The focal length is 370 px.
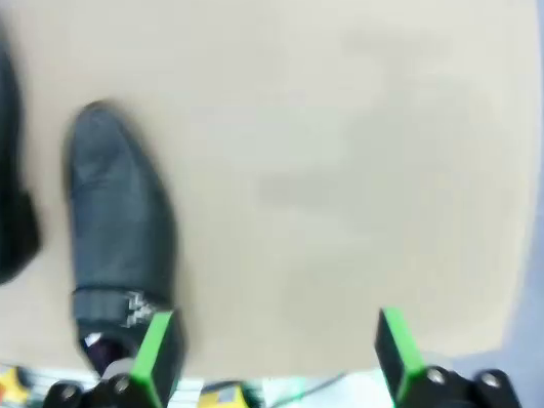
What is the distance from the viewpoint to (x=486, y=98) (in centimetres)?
27.1

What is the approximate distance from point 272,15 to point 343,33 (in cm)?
5.6

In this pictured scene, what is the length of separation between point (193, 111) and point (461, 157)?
22.7 centimetres

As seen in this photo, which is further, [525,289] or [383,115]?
[525,289]

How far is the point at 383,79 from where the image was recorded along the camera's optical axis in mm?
273

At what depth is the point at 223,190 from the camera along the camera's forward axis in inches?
12.17

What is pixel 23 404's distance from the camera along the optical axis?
0.61 meters

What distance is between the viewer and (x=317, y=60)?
0.27m

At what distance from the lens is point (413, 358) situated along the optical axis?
97 millimetres

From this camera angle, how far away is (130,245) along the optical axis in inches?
10.83

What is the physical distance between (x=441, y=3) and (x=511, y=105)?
10.6 centimetres

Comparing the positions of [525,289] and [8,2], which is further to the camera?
[525,289]

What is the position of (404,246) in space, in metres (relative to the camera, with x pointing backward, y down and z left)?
(-0.317, 0.038, -0.118)

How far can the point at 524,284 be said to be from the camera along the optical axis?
1.29 meters

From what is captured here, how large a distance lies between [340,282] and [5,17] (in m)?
0.41

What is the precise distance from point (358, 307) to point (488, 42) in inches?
10.52

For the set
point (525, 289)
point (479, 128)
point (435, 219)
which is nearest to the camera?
point (479, 128)

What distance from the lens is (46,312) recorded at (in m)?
0.37

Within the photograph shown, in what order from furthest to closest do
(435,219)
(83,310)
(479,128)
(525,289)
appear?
(525,289) → (435,219) → (479,128) → (83,310)

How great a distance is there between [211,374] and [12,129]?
1.063 feet

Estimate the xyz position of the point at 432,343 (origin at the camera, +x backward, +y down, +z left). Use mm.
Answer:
(-353, 148, -171)

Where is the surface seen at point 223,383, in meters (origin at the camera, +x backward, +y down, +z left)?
(-0.551, 0.289, 0.078)
